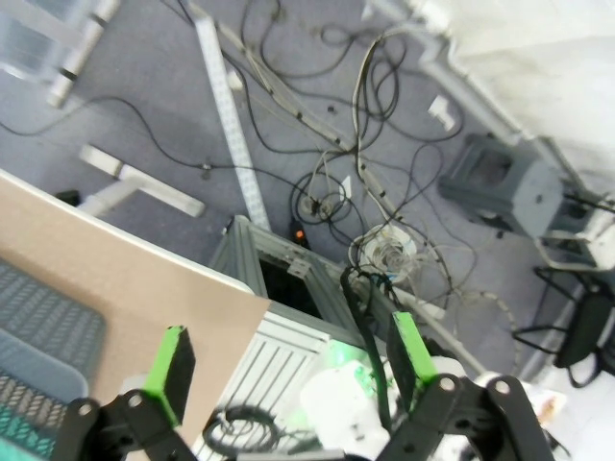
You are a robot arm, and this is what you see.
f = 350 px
> Tell me the distance from the viewpoint to the surface at (184, 284).
41.2 cm
> Kindly provide the distance between the surface at (112, 72) and the surface at (422, 15).
115.2 cm
> What's farther from the viewpoint: the surface at (220, 358) or the surface at (210, 38)?
the surface at (210, 38)
